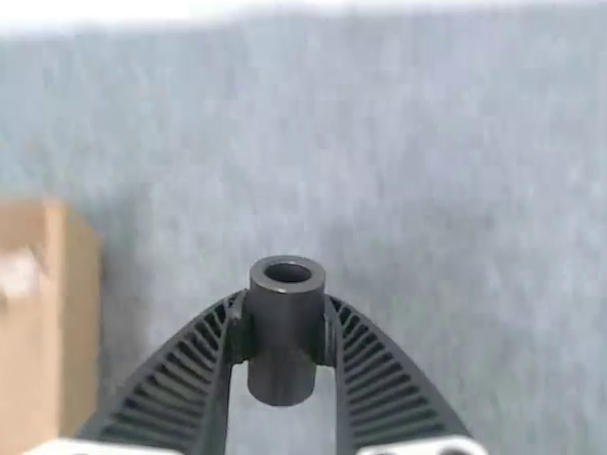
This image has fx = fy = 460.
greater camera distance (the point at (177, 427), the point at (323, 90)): the point at (323, 90)
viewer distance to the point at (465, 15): 0.370 m
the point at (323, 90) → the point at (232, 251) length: 0.138 m
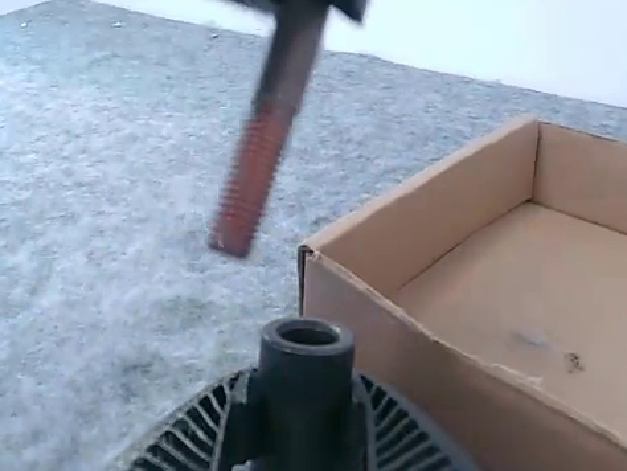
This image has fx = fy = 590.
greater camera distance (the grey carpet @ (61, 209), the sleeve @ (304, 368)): the grey carpet
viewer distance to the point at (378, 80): 0.485 m
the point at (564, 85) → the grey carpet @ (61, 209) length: 0.389 m
